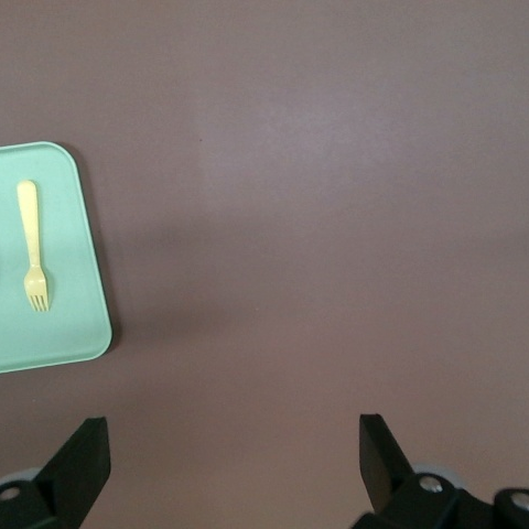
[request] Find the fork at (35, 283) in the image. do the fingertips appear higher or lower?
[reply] Lower
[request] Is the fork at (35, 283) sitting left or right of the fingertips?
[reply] Left
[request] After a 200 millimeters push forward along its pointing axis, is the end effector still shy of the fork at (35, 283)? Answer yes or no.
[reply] Yes
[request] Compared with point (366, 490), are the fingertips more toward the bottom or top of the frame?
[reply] Top
